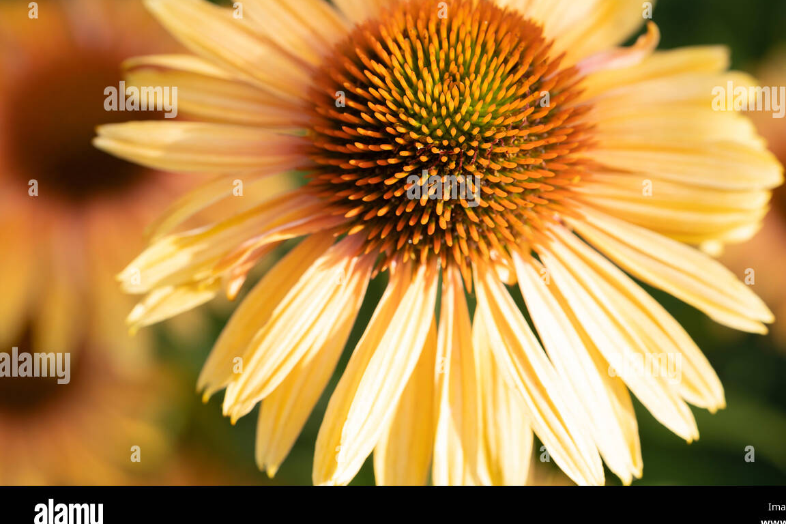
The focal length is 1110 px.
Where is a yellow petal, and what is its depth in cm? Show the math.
Pixel: (298, 392)
Edges: (259, 469), (362, 282)
Apparent size = √((362 - 259)² + (469 - 282)²) = 213 px
Real size ≈ 3.0 cm
Depth = focal length · real size / apparent size = 1110 · 3.0 / 213 = 15.6 cm
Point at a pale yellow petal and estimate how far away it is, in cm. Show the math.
Pixel: (583, 372)
Edges: (517, 254), (639, 475)
Apparent size = √((639 - 517)² + (475 - 254)²) = 252 px
Real size ≈ 3.5 cm
Depth = focal length · real size / apparent size = 1110 · 3.5 / 252 = 15.4 cm
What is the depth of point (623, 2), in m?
0.172
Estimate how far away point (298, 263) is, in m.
0.162
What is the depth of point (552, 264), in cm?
16.2
